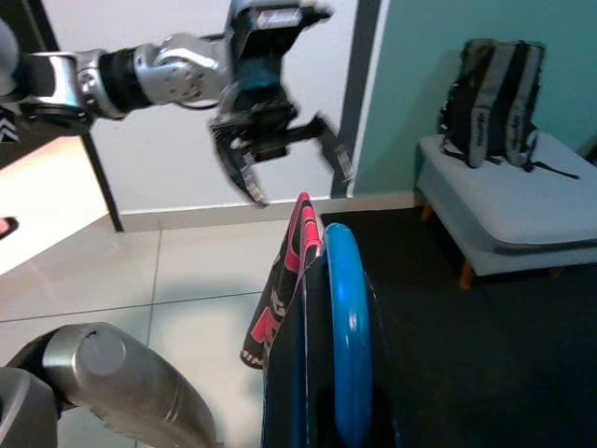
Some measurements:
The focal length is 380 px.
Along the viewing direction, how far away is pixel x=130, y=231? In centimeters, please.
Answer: 142.9
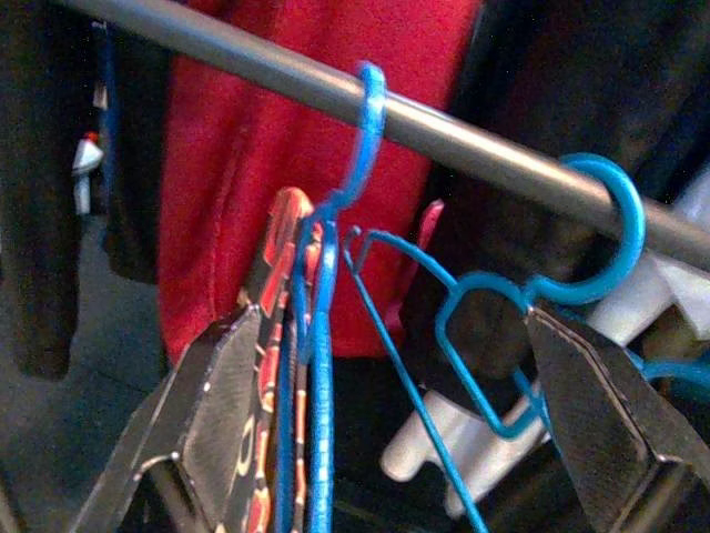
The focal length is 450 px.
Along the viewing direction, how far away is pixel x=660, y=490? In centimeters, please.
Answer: 6.7
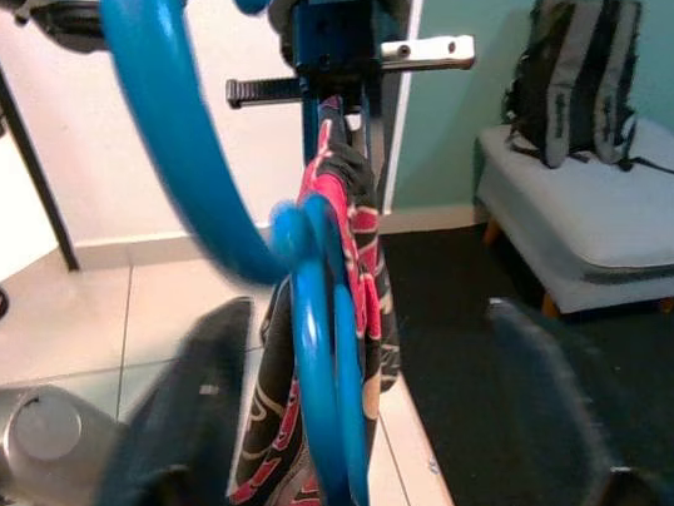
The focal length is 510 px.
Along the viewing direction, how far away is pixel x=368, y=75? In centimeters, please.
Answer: 21.2
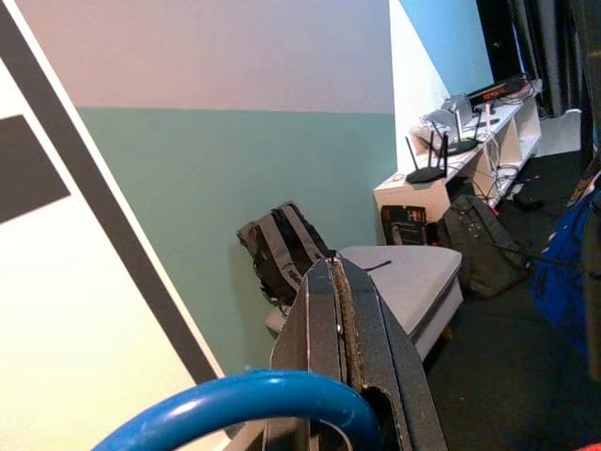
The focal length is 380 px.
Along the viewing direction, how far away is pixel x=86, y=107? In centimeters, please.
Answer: 101.3
